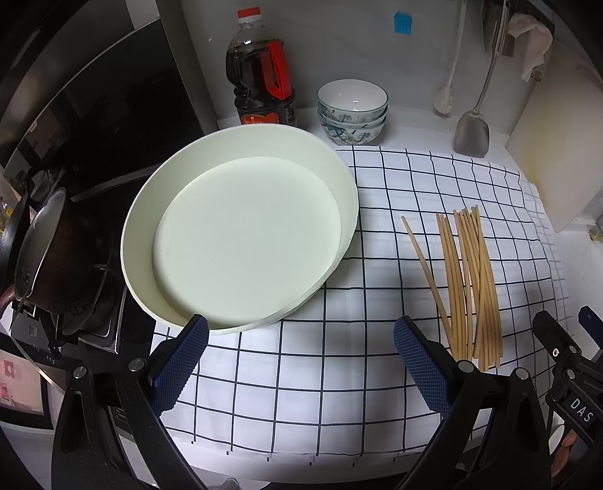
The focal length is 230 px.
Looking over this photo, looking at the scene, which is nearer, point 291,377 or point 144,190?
point 291,377

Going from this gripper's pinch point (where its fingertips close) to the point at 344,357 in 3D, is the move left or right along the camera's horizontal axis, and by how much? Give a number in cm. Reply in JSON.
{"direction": "right", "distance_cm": 4.6}

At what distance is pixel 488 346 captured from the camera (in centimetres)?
20.6

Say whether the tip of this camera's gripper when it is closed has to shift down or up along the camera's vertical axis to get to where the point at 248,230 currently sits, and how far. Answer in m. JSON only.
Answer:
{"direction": "up", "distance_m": 0.061}

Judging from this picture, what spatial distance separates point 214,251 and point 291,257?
97mm

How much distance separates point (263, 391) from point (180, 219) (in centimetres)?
25.0

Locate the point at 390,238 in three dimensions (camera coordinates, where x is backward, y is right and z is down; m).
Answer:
(-0.288, 0.116, -0.018)

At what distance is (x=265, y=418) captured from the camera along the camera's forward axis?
197 millimetres

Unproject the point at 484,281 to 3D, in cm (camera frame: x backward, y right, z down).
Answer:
(-24.4, 25.1, 4.1)

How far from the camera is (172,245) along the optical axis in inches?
11.00

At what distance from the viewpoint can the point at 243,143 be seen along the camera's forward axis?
319 millimetres

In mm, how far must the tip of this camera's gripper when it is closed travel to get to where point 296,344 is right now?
125

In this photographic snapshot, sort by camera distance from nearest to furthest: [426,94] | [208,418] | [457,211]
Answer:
[208,418] → [457,211] → [426,94]

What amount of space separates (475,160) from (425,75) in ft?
0.627

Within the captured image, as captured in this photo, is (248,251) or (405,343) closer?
(405,343)

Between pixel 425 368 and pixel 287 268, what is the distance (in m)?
0.196

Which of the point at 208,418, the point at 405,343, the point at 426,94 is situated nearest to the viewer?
the point at 405,343

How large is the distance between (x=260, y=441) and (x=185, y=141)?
47.7cm

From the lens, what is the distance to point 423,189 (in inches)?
12.74

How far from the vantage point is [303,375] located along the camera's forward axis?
0.220 meters

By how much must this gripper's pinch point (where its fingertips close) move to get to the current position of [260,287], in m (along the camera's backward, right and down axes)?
(-0.116, -0.045, 0.004)

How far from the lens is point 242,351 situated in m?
0.236

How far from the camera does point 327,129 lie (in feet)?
1.135

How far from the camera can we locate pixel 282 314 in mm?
178

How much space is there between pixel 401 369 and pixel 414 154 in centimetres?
33.0

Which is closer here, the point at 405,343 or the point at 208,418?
the point at 405,343

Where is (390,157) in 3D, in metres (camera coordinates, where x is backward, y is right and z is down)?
(-0.339, 0.145, -0.156)
